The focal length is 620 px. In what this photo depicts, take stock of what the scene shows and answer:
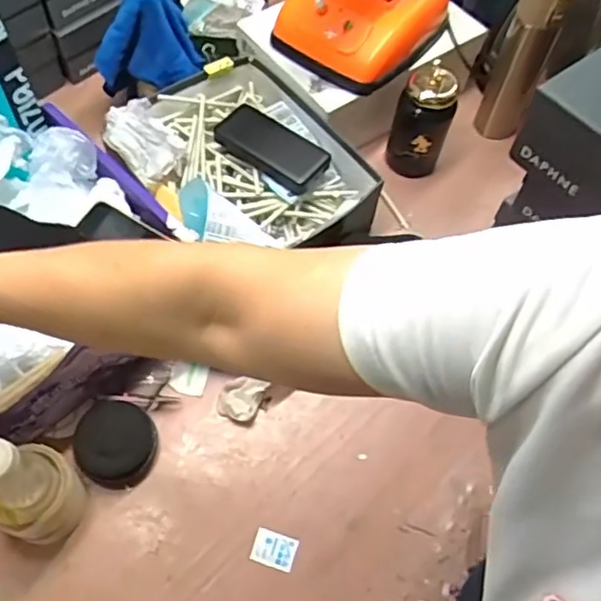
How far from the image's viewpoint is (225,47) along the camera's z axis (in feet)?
3.216

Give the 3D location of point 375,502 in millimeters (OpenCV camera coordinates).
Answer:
(83, 226, 686)

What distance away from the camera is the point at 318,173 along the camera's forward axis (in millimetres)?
828

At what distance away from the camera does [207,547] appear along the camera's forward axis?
653 millimetres

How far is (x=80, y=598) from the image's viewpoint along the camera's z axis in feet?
2.043

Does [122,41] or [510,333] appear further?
[122,41]

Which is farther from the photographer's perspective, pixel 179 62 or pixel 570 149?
pixel 179 62

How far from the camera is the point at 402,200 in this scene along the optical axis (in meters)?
0.893

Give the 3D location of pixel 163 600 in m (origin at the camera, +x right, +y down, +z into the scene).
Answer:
(-0.143, 0.315, 0.625)

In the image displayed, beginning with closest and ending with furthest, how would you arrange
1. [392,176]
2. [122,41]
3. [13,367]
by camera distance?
[13,367], [122,41], [392,176]

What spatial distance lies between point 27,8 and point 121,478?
66.7cm

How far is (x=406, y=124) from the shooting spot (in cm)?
87.7

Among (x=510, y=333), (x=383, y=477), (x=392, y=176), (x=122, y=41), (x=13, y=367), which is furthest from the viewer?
(x=392, y=176)

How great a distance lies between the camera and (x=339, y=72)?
86.0cm

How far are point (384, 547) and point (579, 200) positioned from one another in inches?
16.48

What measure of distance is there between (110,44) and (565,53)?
658mm

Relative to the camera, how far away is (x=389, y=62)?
0.851m

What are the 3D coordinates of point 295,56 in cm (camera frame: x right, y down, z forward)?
(-0.8, -33.7, 87.5)

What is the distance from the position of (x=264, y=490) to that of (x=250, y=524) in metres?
0.039

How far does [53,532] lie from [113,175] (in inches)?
15.83

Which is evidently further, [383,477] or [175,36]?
[175,36]

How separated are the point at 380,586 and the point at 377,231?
1.512 ft

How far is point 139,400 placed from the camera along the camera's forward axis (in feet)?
2.373
